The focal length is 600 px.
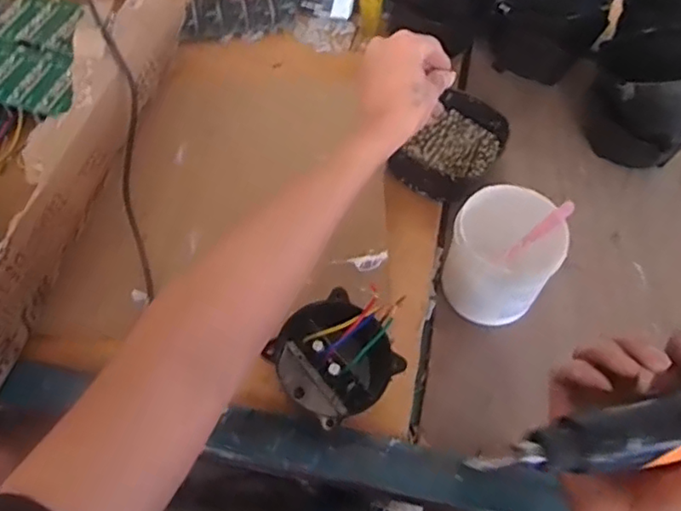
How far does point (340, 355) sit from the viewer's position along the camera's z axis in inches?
20.19

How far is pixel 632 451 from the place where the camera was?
1.108ft

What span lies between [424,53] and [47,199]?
0.35 m

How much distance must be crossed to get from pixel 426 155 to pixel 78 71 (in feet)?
1.19

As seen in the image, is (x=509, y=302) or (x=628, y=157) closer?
(x=509, y=302)

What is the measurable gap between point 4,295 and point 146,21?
302 millimetres

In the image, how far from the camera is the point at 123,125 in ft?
1.87

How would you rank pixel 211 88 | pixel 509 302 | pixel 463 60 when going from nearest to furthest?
pixel 509 302 → pixel 211 88 → pixel 463 60

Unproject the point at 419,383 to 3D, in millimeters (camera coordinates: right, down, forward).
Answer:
(74, 120, 564)

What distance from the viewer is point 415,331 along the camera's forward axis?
58.2cm

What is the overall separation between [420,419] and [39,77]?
1.665 feet

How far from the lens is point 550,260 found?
0.53 m

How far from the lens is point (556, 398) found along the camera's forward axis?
0.40m

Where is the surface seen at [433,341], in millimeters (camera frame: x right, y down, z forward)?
(91, 84, 588)

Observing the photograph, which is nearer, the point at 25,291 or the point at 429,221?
the point at 25,291

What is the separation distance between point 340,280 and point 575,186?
0.989 ft

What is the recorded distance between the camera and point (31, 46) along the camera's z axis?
0.64m

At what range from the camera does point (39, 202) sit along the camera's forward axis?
0.48 meters

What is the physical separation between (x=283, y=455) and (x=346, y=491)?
0.71m

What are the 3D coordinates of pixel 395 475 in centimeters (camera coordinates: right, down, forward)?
(4.6, 18.6, 50.6)

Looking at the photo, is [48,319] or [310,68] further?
[310,68]

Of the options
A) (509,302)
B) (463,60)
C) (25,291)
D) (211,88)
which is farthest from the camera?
(463,60)

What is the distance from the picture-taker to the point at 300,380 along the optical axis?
532 mm
